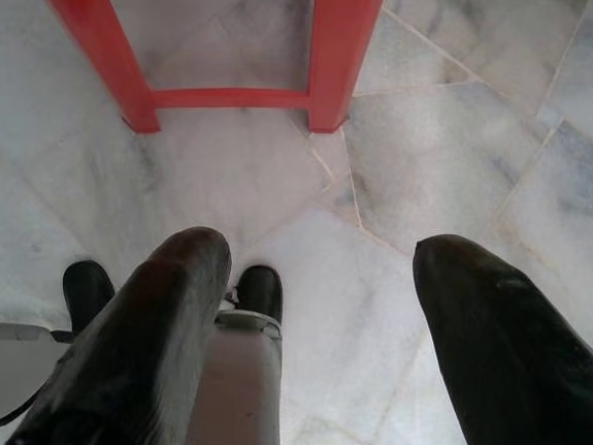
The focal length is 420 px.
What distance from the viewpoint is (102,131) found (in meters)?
0.63

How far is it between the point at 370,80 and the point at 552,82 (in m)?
0.30

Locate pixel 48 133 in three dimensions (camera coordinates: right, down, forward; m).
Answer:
(-0.383, -0.137, 0.624)

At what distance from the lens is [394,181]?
0.66 meters

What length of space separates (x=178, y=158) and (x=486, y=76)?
511mm

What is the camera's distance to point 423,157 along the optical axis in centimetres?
66.4

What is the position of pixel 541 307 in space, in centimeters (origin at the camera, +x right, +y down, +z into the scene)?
(4.1, 1.4, 7.0)

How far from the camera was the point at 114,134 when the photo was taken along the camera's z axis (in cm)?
63.0

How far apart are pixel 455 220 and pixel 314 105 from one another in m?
0.30

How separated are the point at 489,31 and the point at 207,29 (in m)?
0.45

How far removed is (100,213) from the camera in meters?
0.63

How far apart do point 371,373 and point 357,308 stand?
4.16 inches

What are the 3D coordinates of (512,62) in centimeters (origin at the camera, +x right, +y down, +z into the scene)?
(35.0, -26.0, 67.7)

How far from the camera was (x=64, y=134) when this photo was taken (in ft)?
2.05

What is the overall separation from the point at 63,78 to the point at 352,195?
483 mm

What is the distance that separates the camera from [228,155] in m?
0.64

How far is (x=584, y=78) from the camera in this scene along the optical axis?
27.04 inches

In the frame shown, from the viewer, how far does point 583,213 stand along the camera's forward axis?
2.258 feet
